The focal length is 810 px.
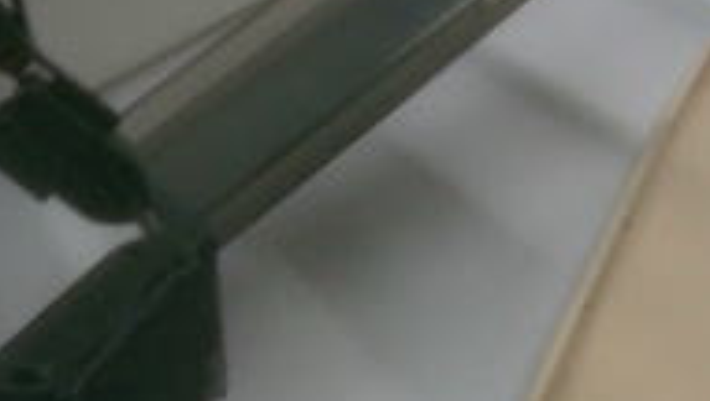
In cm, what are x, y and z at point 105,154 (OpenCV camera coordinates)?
(-6.1, -1.1, 20.9)

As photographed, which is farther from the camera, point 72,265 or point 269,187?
point 72,265

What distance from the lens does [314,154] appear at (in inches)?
7.94

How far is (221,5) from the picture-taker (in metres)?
0.358

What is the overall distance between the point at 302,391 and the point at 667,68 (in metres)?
0.166

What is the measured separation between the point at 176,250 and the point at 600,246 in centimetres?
16.1

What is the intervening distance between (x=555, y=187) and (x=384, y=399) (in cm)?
8.7

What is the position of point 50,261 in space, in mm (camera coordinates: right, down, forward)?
(-103, 21, 289)

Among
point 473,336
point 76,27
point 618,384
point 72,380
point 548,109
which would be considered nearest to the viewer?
point 72,380

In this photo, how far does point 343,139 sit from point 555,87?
11.3cm

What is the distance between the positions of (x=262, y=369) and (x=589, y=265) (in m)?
0.098

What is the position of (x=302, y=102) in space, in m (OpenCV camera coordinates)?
(-0.013, -0.026, 0.215)

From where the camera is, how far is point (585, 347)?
0.683ft

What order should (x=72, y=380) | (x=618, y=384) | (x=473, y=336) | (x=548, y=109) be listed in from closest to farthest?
(x=72, y=380), (x=618, y=384), (x=473, y=336), (x=548, y=109)

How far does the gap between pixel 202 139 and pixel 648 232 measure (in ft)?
0.424

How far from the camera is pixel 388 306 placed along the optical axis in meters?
0.236

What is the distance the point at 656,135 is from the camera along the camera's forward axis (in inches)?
9.77

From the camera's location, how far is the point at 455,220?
0.252 metres

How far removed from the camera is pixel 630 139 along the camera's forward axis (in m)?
0.256

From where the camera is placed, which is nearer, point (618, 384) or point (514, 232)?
point (618, 384)

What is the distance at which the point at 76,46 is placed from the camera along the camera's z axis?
0.335 meters

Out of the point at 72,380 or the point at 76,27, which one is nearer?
the point at 72,380

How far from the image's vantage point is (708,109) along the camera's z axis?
25.6 cm
